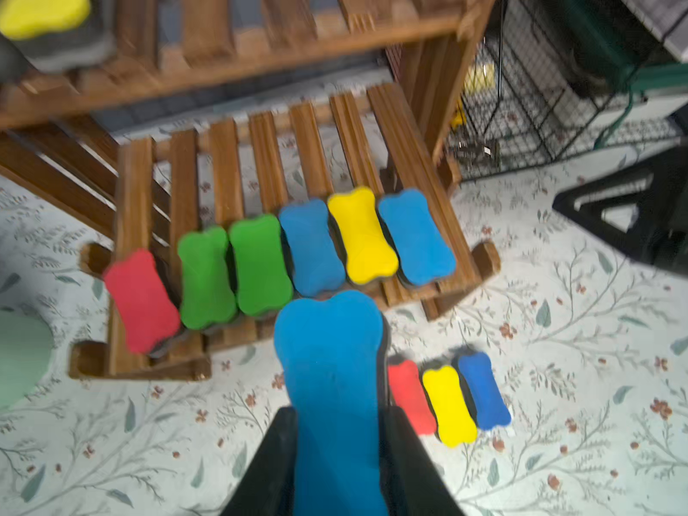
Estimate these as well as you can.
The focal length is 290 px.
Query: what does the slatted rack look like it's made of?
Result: it looks like it's made of brown wood.
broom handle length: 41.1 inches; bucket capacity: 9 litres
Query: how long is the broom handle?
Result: 41.1 inches
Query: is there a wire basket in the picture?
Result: yes, there's a dark wire basket at the top right.
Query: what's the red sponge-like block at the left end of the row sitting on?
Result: the wooden slatted rack
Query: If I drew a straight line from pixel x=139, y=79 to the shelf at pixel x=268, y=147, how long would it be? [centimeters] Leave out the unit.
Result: 12.6
